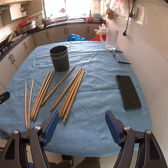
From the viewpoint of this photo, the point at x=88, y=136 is 7.5 inches away.
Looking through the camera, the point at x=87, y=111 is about 9.5 inches away.
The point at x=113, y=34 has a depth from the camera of 16.9 inches.
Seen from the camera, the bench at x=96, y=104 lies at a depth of 10.1 inches.
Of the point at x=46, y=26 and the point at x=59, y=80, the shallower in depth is the point at x=59, y=80.
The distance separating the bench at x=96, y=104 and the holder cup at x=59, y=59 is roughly 8.8 inches.
